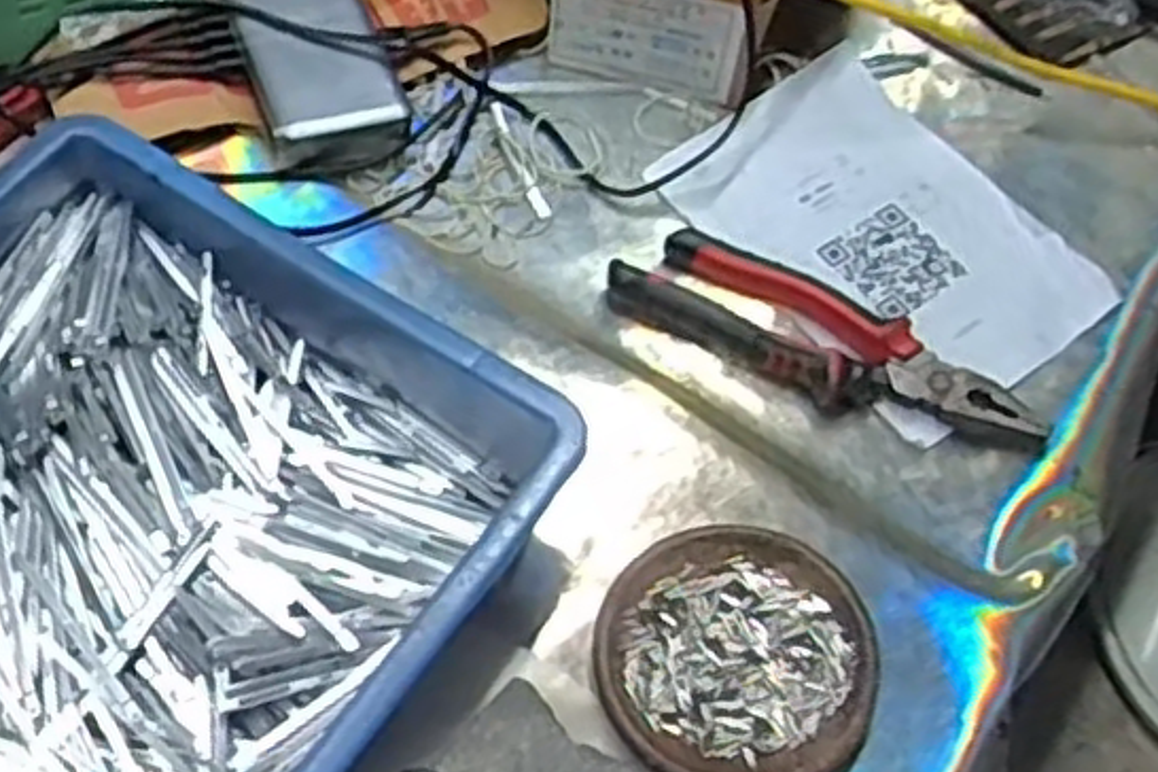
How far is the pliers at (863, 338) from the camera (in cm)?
61.7
